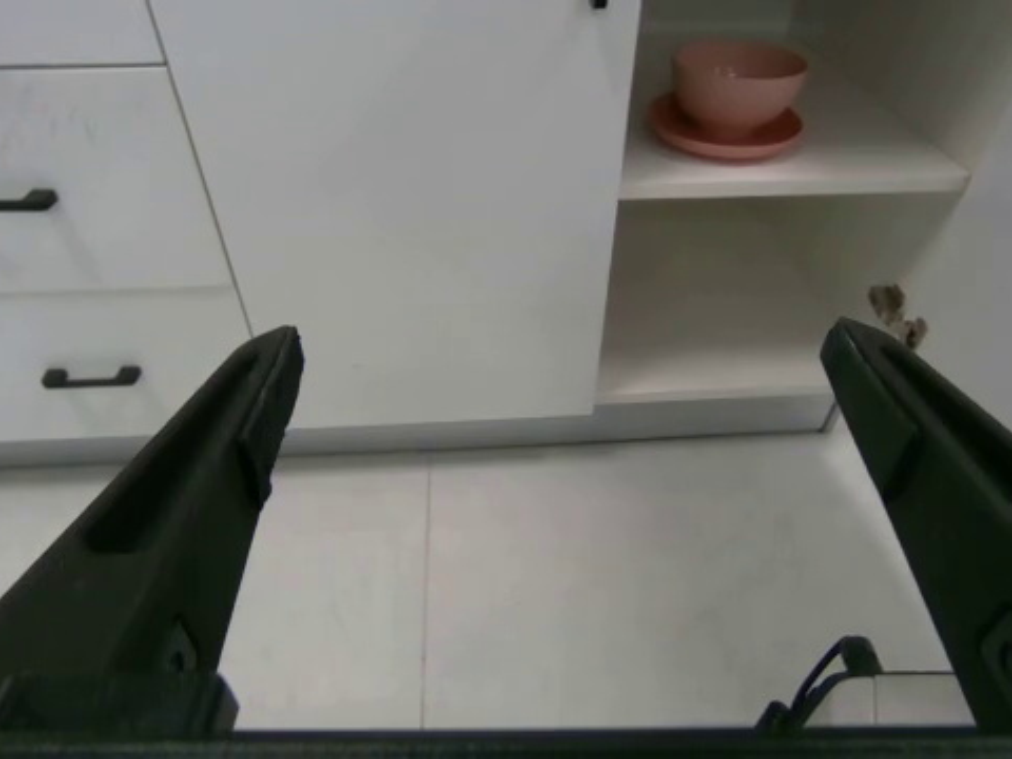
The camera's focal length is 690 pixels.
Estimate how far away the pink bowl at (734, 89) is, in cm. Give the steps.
Actual size ≈ 13.0 cm
Endpoints: (675, 89), (800, 89)
Size in the image = 800 - 675 = 125 px
Depth = focal length × actual size / size in the image = 690 × 13.0 / 125 = 71.8 cm
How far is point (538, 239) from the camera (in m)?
0.703
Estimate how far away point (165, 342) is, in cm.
75.4
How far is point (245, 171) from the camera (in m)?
0.635
